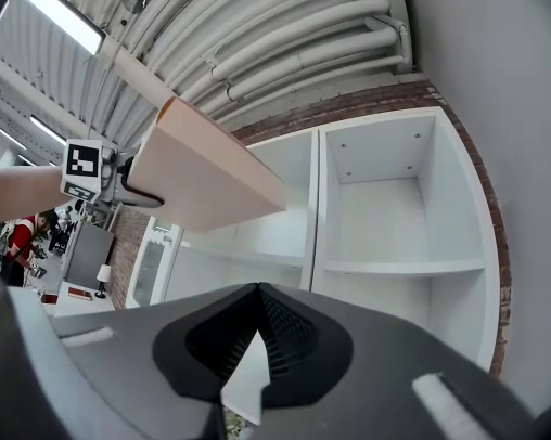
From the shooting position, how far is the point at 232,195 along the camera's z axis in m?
0.260

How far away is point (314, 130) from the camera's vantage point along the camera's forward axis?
1.195ft

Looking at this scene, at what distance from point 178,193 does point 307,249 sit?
24.4 cm

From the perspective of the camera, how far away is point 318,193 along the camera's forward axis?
0.308m

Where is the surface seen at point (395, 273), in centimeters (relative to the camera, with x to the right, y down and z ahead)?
(17.2, 7.9, 20.5)

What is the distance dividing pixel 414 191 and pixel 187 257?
28.86 inches

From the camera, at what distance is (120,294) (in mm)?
1287

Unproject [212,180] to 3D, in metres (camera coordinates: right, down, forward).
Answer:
(-0.091, -0.056, 0.219)

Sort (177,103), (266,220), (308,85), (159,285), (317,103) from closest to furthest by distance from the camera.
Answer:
(177,103) → (159,285) → (266,220) → (308,85) → (317,103)

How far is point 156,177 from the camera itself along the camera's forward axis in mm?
211

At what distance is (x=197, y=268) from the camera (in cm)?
50.3

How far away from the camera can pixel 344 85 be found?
773 mm

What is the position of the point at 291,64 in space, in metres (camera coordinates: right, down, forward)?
(0.094, -0.773, 0.615)

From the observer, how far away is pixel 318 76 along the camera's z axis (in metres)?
0.673

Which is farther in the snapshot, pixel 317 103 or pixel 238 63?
pixel 317 103

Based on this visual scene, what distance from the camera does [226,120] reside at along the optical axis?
104.7 cm

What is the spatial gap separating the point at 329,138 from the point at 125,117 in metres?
2.523

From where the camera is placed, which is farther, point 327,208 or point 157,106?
point 157,106

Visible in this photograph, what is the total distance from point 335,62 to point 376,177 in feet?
2.169

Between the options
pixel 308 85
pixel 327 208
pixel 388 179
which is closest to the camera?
pixel 327 208

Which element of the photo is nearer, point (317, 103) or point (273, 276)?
point (273, 276)

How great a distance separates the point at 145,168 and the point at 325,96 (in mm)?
1042

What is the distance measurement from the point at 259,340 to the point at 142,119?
7.990ft
